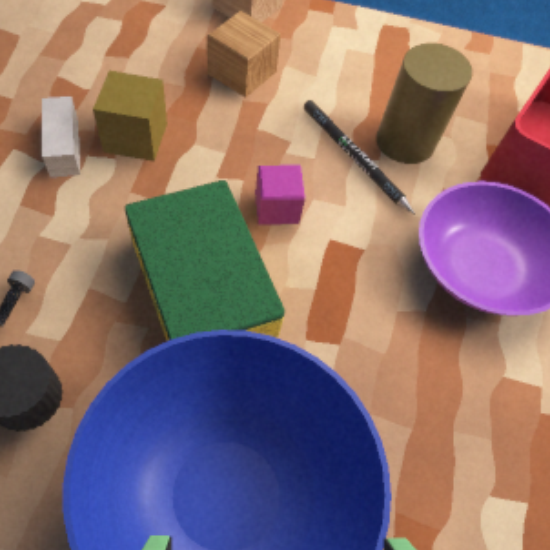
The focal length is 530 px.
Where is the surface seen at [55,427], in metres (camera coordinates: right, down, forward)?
(-0.128, 0.089, 0.290)

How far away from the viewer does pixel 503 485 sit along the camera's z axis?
301 millimetres

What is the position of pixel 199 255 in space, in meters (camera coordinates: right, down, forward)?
(-0.046, -0.010, 0.321)

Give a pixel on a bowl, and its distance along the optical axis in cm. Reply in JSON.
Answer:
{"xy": [232, 490], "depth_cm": 27.8}

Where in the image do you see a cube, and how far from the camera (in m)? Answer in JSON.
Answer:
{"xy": [279, 193], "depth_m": 0.361}

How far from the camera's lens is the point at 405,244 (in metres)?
0.39

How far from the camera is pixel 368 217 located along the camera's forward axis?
0.40 m

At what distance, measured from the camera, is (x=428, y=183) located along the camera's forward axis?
420 millimetres

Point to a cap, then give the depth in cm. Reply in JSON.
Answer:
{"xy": [17, 387], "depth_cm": 27.3}

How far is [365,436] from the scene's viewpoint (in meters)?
0.26

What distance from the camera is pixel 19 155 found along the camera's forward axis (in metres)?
0.39

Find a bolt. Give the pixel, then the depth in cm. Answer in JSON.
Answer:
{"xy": [13, 295], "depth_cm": 32.1}

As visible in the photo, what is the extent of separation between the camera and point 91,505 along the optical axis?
23.6 cm

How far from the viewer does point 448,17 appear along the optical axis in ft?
5.22
